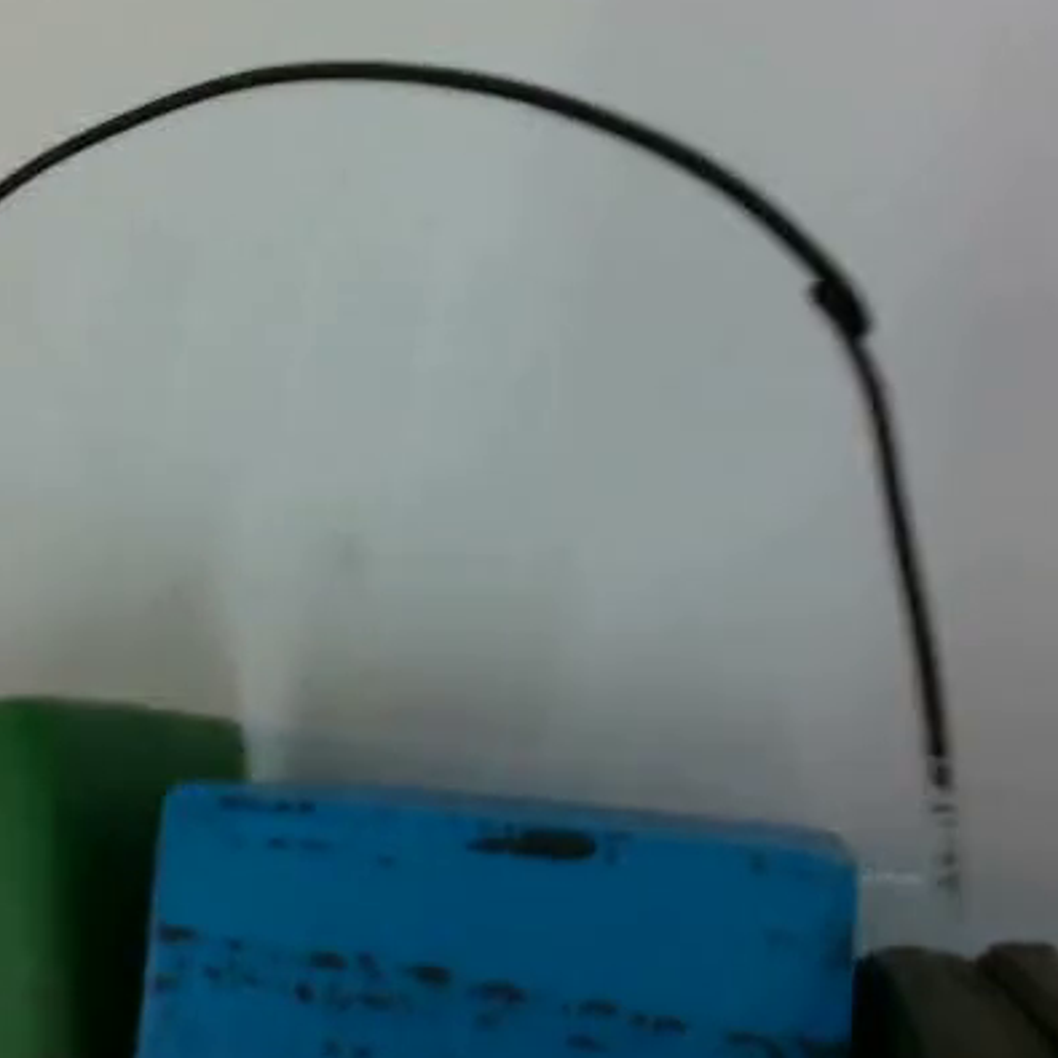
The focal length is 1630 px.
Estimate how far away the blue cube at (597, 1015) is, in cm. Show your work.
True size ≈ 4.9 cm
Opposite edges: (143, 1003), (850, 1022)
Size in the image = √((850 - 143)² + (1022 - 1003)²) = 707 px
Depth = focal length × true size / size in the image = 1630 × 4.9 / 707 = 11.3 cm
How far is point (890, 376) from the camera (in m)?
0.163
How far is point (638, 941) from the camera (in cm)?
11.0
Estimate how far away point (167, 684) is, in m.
0.178
